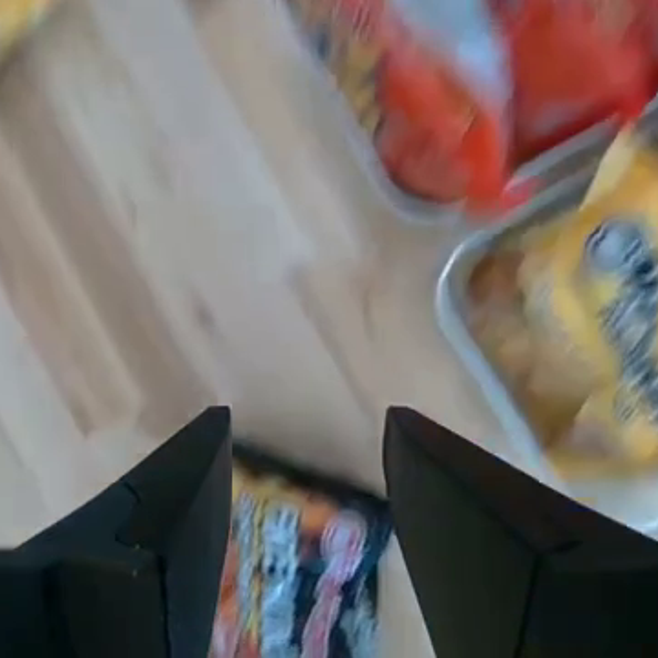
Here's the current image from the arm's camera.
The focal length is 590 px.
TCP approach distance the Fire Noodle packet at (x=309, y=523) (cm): 15
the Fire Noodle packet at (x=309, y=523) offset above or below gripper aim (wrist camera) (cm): 14 down
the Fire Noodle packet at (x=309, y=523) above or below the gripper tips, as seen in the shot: below
